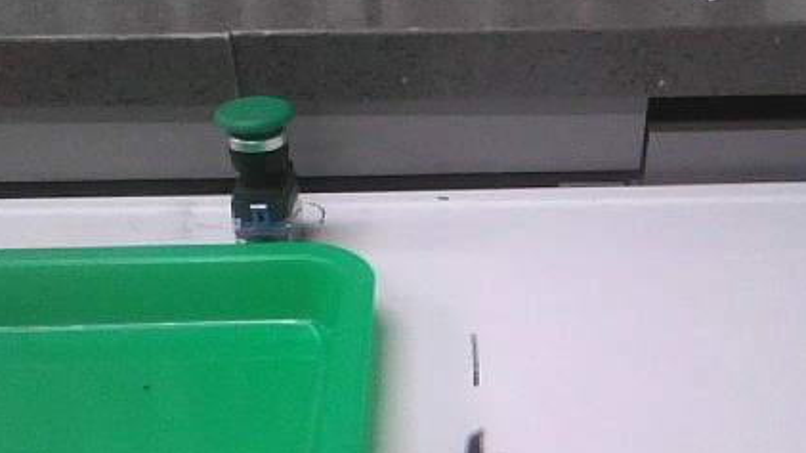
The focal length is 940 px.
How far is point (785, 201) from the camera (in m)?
0.521
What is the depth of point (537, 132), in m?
0.537
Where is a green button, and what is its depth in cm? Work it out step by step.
Pixel: (251, 117)
Opposite edges: (214, 116), (291, 116)
Size in the image = 291 - 214 = 77 px
Real size ≈ 3.6 cm
Depth = focal length × real size / size in the image = 940 × 3.6 / 77 = 43.9 cm
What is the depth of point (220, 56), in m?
0.495
